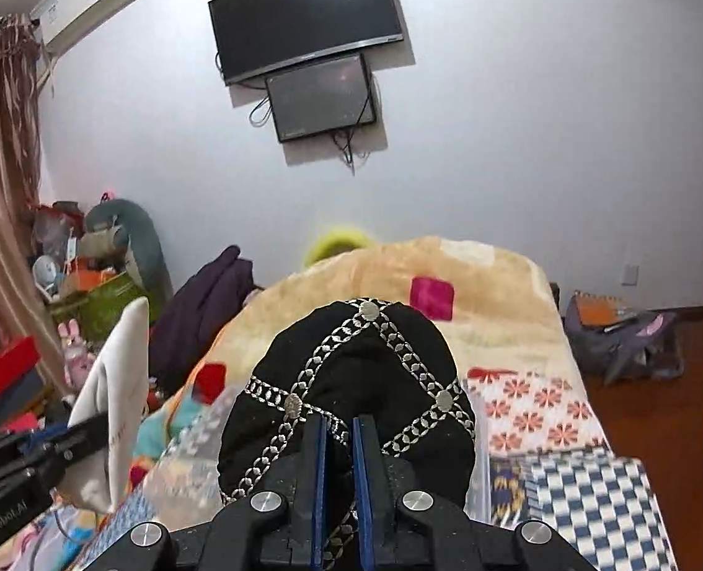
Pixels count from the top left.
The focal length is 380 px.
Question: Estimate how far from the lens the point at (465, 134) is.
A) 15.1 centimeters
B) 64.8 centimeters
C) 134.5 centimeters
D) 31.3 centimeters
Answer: C)

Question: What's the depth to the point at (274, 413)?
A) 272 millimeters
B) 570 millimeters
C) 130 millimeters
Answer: C)

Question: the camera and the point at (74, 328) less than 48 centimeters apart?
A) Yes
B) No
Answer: B)

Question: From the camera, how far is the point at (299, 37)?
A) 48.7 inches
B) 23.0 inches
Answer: A)

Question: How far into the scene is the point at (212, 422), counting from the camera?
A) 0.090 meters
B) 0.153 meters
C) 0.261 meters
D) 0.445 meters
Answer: D)

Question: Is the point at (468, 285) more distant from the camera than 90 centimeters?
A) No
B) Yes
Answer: A)

